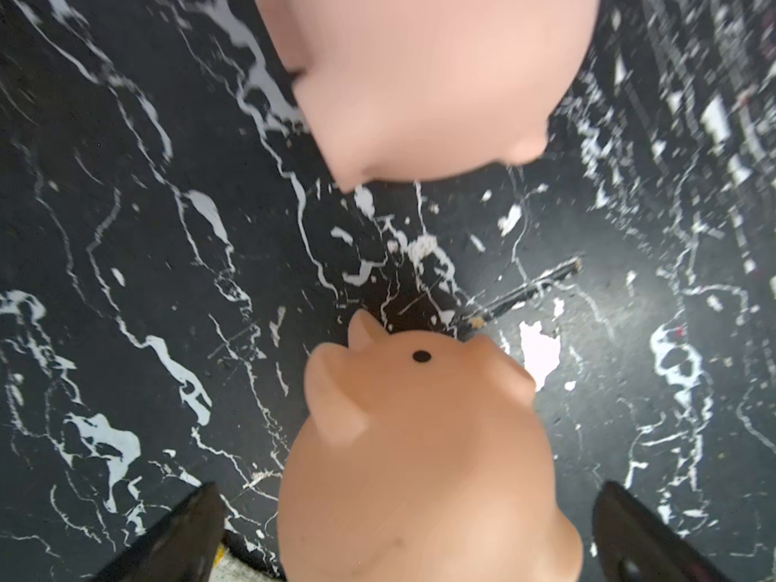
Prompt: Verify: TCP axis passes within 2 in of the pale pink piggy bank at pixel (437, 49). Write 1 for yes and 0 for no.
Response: 0

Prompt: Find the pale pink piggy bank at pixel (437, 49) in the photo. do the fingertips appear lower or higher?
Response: In the photo, the fingertips appear lower than the pale pink piggy bank at pixel (437, 49).

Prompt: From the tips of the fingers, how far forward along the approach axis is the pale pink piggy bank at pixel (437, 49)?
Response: I'd say 0.044 m.

